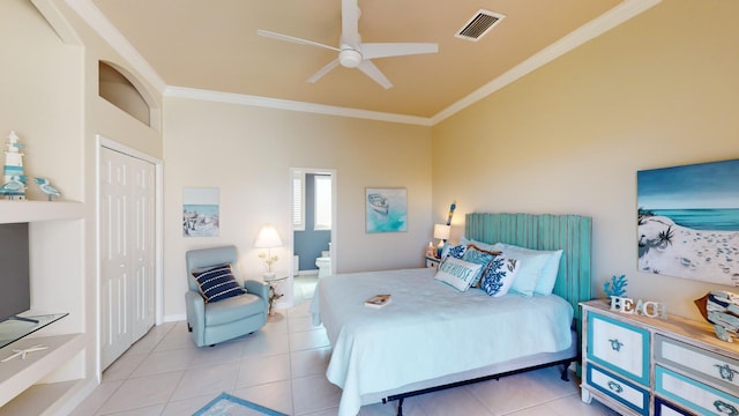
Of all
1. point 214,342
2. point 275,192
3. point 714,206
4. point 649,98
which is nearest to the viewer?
point 714,206

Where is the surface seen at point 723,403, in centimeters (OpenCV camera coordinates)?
(185, 102, 146)

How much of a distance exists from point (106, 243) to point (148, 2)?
2.09 meters

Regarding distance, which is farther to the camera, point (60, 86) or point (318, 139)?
point (318, 139)

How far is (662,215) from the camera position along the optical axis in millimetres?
1986

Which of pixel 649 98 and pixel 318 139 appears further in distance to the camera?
pixel 318 139

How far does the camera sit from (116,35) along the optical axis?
2.54 metres

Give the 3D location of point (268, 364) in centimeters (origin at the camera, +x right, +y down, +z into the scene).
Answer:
(-96, 149, 266)

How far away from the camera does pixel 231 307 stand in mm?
2975

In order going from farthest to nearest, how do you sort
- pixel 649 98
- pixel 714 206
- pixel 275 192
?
pixel 275 192, pixel 649 98, pixel 714 206

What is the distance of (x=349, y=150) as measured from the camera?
4539 millimetres

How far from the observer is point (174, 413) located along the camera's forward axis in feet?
6.68

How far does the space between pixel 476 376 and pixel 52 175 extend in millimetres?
3578

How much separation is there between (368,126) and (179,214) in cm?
305

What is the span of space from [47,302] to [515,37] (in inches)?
175

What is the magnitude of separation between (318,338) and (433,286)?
148 centimetres

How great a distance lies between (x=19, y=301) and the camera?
77.4 inches

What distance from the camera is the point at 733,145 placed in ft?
5.60

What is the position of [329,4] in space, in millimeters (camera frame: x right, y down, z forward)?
(-310, -1587, 2178)

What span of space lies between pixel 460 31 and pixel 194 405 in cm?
376

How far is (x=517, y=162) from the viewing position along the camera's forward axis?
3.21 m

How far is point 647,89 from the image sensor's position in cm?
210

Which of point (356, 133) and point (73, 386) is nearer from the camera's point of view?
point (73, 386)
